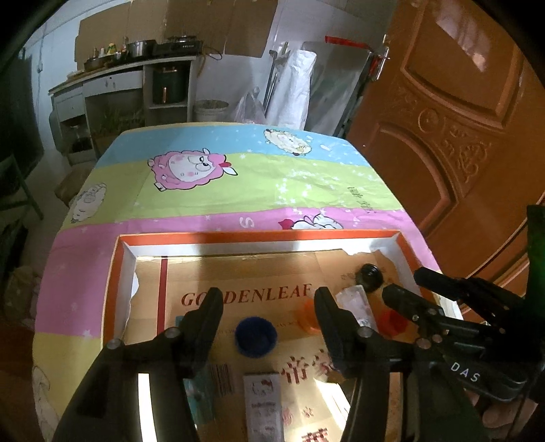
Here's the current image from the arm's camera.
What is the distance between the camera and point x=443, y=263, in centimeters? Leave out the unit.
44.0
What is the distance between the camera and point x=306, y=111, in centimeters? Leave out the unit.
111.0
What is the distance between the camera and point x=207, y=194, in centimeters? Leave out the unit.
23.8
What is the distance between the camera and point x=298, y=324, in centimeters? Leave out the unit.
15.9
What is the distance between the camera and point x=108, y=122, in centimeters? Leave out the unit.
107.5
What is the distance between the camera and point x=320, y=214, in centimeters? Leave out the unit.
25.2
